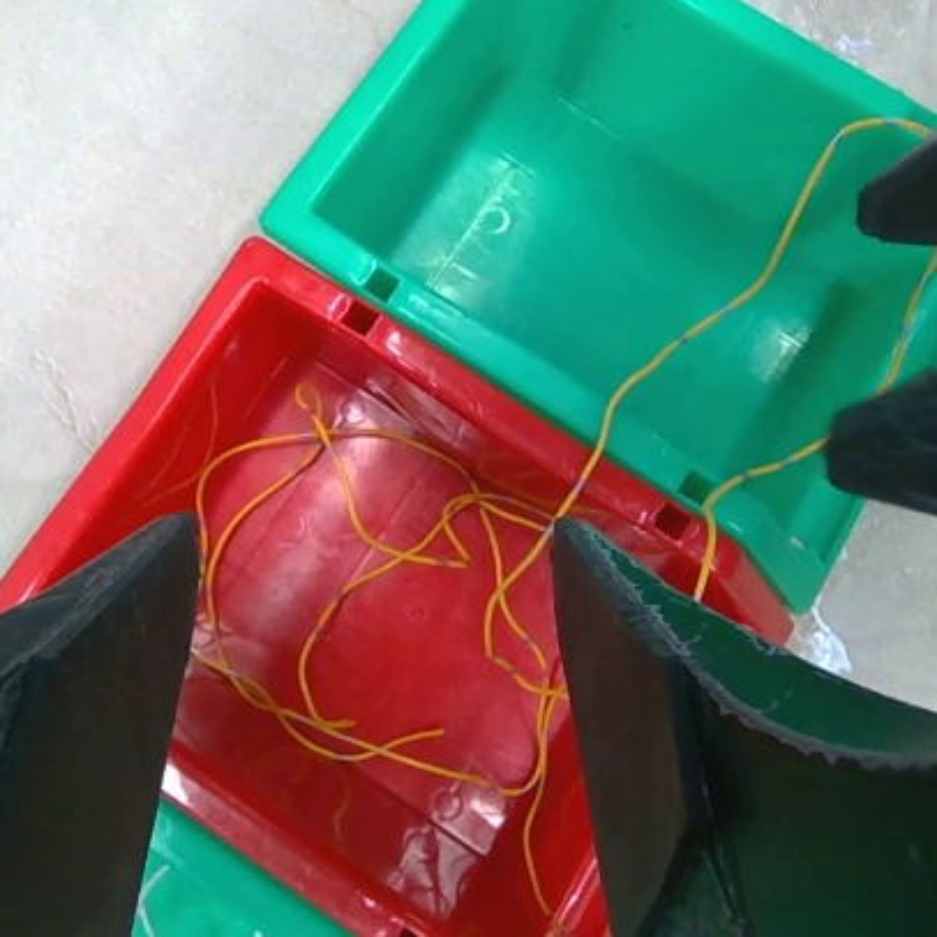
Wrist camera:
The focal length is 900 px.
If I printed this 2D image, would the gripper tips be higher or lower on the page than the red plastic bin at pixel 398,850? Higher.
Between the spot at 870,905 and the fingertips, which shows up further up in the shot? The fingertips.
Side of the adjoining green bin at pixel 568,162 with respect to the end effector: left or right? right
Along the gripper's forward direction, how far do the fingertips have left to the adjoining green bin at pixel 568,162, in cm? 17.8
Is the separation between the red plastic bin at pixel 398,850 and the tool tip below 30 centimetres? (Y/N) Y.
